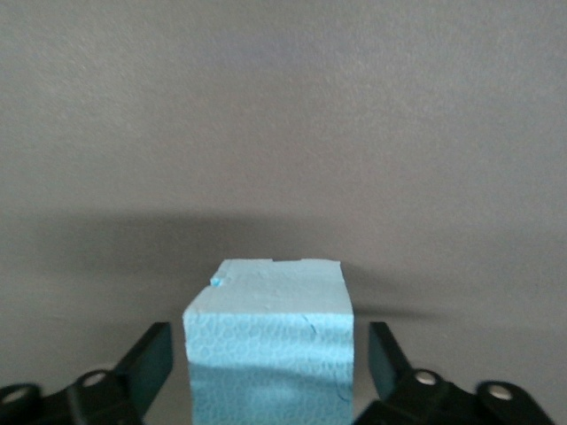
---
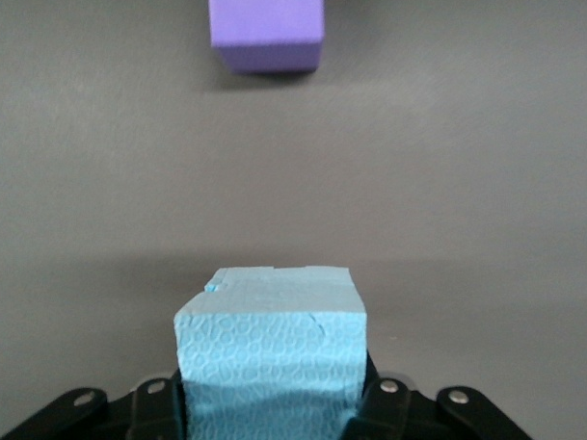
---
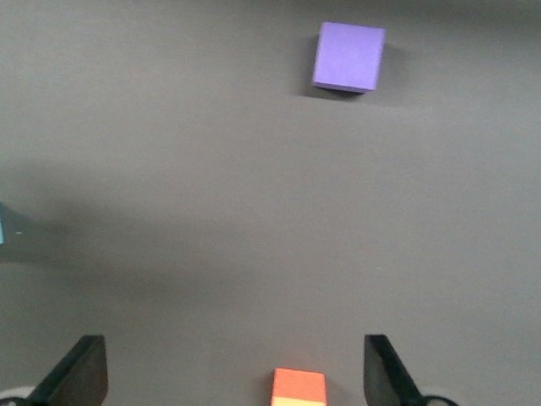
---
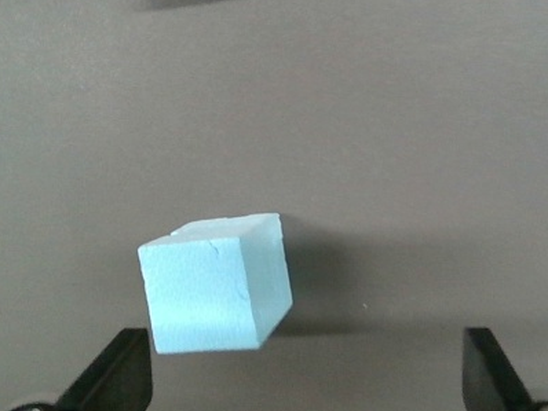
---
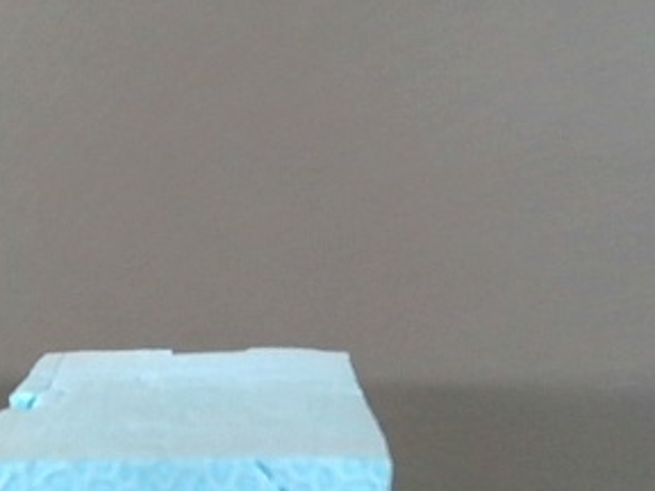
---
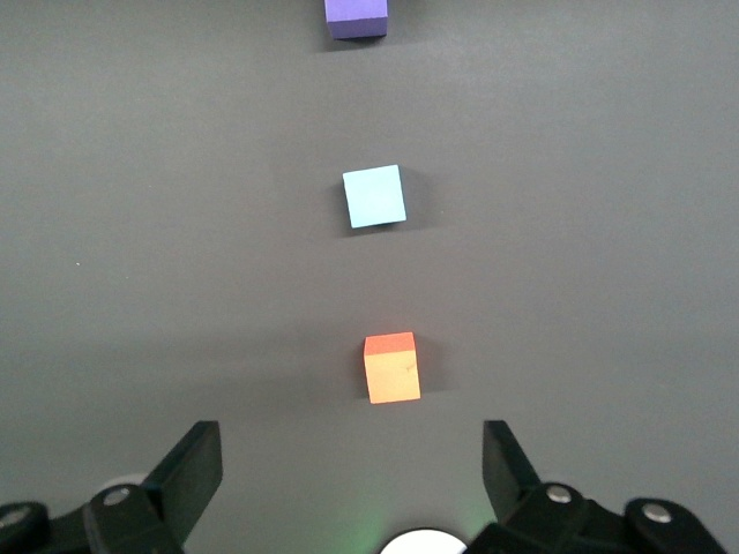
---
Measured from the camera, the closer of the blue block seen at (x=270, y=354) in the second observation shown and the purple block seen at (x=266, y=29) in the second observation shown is the blue block.
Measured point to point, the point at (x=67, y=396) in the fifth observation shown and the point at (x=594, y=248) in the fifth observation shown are 21.3 centimeters apart.
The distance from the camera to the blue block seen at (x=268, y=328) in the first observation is 11.4 centimeters.
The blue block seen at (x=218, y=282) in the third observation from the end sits 28.0 centimeters from the camera.
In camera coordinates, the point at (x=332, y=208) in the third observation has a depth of 52.8 centimeters.
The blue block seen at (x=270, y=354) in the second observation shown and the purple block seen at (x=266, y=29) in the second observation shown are 16.9 centimeters apart.
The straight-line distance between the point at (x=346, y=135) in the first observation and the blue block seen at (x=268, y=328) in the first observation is 9.9 centimeters.
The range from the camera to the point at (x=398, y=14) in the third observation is 48.6 centimeters.
